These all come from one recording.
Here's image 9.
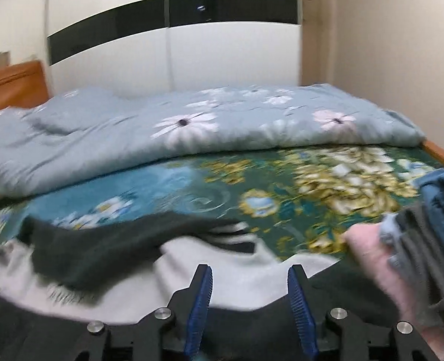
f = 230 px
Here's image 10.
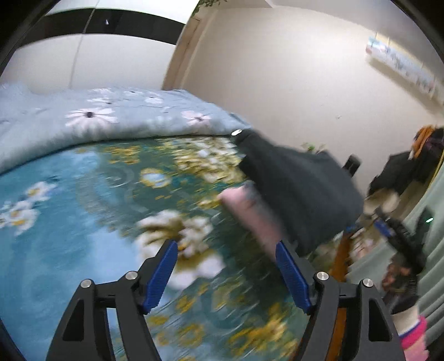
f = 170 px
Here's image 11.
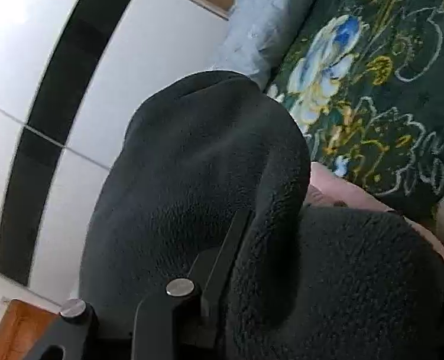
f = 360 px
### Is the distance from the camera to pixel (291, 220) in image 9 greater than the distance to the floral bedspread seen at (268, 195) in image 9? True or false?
False.

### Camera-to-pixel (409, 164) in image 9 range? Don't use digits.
Fifty centimetres.

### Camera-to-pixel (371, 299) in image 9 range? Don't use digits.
Fifteen centimetres.

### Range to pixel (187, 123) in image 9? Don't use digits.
Sixty-three centimetres.

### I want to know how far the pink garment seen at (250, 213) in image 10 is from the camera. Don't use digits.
Thirty-five centimetres.

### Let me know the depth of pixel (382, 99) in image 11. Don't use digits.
Thirty-one centimetres.

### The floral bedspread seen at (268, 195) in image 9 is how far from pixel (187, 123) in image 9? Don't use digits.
Thirty-three centimetres.

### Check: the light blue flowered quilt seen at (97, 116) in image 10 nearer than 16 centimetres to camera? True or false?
False.

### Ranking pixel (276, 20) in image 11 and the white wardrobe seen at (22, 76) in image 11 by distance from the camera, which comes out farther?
The white wardrobe seen at (22, 76) in image 11.

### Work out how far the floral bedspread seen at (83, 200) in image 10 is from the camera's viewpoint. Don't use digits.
Twenty-six centimetres.

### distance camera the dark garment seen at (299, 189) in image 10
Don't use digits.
Twenty-two centimetres.

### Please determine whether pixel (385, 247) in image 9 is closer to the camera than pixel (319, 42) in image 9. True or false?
True.

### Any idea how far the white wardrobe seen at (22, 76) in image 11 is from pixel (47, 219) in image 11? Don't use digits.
Eighty-two centimetres.

